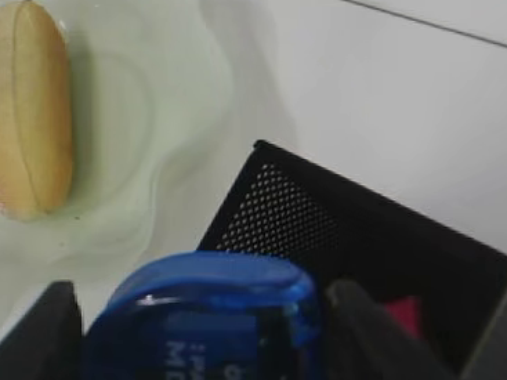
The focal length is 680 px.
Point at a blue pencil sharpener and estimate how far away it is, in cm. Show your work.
Position in the image: (205, 368)
Opposite edges: (82, 362), (322, 378)
Apparent span = sqrt((322 - 82)^2 + (378 - 362)^2) = 241 px
Actual span: about 3.7 cm
Distance from the camera = focal length * actual span / apparent span = 680 * 3.7 / 241 = 10.4 cm
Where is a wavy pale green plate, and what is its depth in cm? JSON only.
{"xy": [162, 18], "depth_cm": 34.0}
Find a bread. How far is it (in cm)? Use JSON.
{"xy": [10, 107], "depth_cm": 31.5}
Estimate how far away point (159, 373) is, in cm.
10.2
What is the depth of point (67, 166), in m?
0.328
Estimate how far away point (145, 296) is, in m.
0.102
